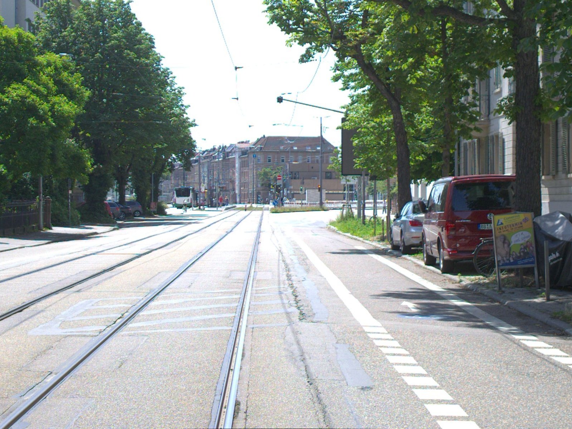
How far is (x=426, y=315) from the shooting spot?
1718 centimetres

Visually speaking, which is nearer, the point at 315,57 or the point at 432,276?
the point at 432,276

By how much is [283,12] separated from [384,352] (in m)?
26.9

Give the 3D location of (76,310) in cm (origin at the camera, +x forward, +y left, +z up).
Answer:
(1646, 282, -129)

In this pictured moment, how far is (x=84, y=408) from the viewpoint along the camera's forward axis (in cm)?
888

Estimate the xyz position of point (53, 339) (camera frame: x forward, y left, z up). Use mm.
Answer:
(13131, 2502, -1335)

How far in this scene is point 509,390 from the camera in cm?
1012

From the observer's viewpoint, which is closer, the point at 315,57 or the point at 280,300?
the point at 280,300

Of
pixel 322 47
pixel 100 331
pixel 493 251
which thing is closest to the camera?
pixel 100 331

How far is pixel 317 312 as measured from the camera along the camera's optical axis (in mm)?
16909

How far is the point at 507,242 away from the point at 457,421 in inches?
475

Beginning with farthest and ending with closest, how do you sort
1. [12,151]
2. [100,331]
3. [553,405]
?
[12,151] → [100,331] → [553,405]

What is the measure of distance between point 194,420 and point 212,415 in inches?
11.4

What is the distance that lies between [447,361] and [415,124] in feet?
112

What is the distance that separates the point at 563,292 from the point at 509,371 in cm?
901

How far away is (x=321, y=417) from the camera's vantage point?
859cm

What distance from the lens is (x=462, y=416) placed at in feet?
28.7

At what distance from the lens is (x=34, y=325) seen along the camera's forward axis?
1466 centimetres

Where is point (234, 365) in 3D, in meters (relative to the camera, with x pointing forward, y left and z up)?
(11.36, 0.48, -1.39)

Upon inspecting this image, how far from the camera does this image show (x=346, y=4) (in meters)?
37.1

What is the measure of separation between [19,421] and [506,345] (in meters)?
6.90

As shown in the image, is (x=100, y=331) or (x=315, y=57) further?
(x=315, y=57)

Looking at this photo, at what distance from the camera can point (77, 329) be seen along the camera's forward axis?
14305mm
